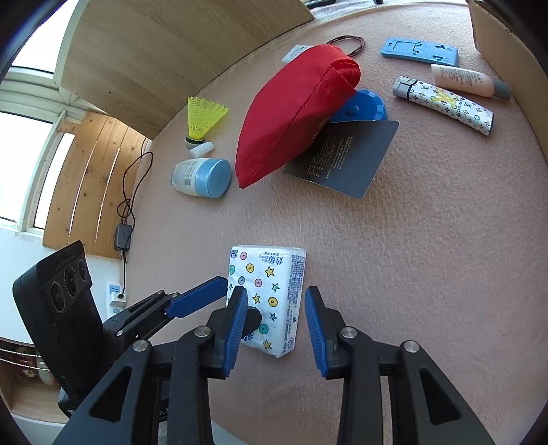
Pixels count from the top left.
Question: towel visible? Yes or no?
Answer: No

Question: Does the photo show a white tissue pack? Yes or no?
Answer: Yes

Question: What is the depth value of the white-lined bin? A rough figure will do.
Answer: I don't see any white-lined bin in this image.

